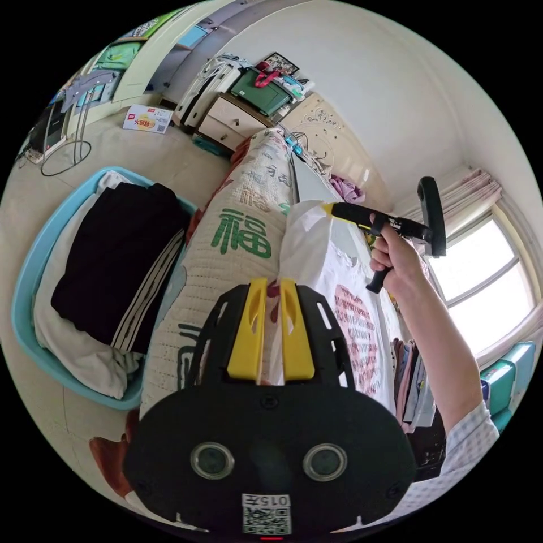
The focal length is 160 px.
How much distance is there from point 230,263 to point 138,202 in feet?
1.073

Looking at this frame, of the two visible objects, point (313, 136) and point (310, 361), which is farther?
point (313, 136)

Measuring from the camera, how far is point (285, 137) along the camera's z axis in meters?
1.018

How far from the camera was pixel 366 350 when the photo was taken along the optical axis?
32.0 centimetres

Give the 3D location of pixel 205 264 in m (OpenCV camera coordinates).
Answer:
(-0.082, -0.015, 0.181)

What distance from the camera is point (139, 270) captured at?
0.257 meters

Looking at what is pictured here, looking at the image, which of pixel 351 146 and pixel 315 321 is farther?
pixel 351 146

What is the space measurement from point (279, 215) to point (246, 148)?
963 mm

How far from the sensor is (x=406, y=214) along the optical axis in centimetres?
165.0

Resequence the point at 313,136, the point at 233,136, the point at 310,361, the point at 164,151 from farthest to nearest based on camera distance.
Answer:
the point at 313,136 → the point at 233,136 → the point at 164,151 → the point at 310,361

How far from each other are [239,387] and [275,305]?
14.9 centimetres

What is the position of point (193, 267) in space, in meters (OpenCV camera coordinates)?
(-0.096, -0.011, 0.177)

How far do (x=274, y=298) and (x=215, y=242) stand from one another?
4.27 inches

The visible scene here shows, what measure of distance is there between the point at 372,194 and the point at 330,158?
84.6 centimetres

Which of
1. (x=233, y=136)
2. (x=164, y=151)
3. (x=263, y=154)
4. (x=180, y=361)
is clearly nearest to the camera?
(x=180, y=361)

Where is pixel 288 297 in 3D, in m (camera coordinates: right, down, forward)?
(0.010, 0.014, 0.106)

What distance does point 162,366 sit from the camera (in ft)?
0.363

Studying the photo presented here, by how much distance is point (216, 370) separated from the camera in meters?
0.059

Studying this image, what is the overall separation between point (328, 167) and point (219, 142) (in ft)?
3.367

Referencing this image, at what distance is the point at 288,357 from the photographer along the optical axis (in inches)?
2.64

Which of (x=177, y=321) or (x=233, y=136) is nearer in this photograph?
(x=177, y=321)

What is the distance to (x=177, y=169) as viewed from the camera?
764 millimetres

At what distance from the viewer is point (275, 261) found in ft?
0.811
